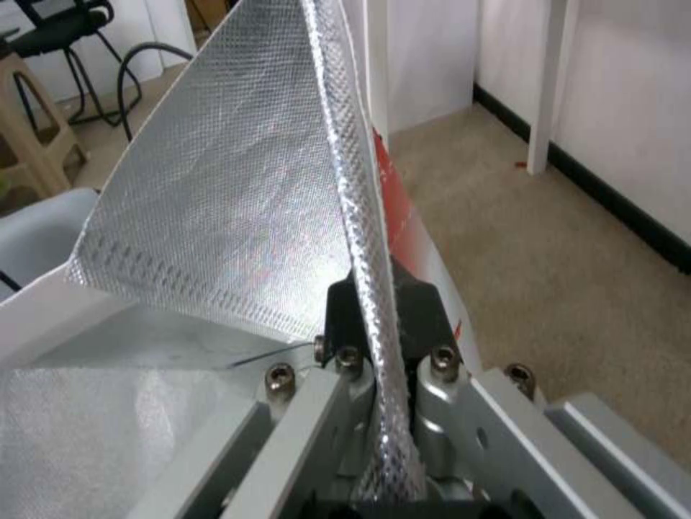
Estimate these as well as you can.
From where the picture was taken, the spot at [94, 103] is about 2.06 meters away.
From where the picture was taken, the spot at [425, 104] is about 1.43 meters away.
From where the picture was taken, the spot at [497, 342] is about 0.77 meters away.
